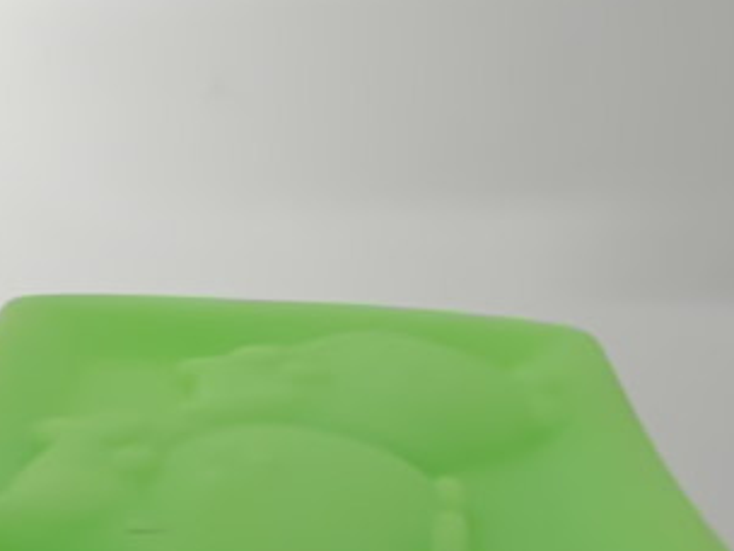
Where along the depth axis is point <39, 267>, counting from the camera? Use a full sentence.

From the lens, point <39, 267> is about 24 cm away.

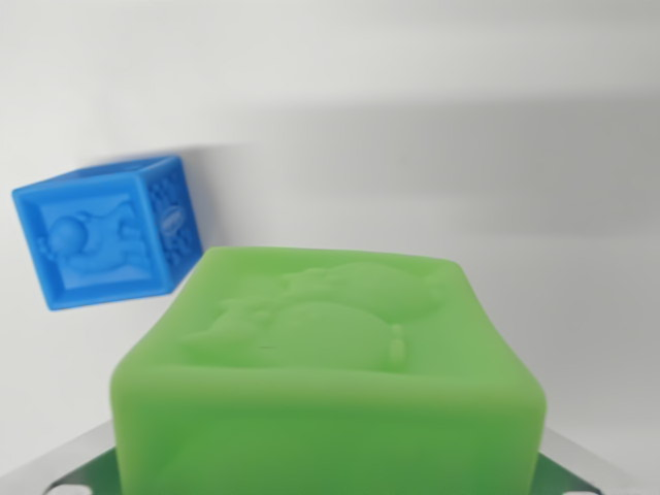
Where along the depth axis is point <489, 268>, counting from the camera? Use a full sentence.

From the lens, point <489, 268> is about 27 cm away.

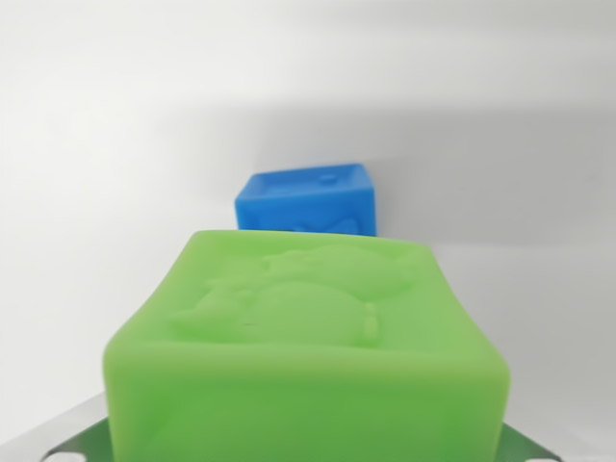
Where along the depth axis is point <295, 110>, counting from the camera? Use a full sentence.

From the lens, point <295, 110> is about 23 cm away.

